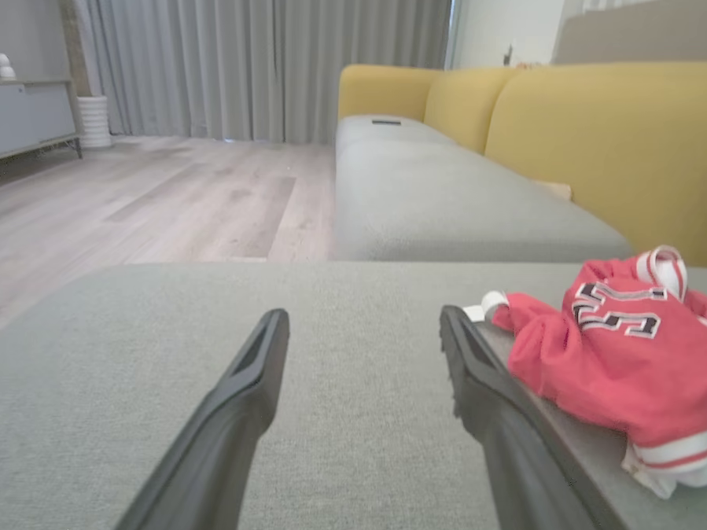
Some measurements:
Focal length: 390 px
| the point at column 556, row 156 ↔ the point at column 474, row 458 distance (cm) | 113.8 |
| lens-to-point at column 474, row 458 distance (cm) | 23.1 |
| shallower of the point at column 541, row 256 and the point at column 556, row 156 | point at column 541, row 256 |
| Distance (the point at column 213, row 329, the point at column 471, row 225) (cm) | 54.0 |
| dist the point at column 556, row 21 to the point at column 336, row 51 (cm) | 225.3 |
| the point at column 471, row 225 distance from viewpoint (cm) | 73.4 |
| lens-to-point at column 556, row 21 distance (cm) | 174.2 |
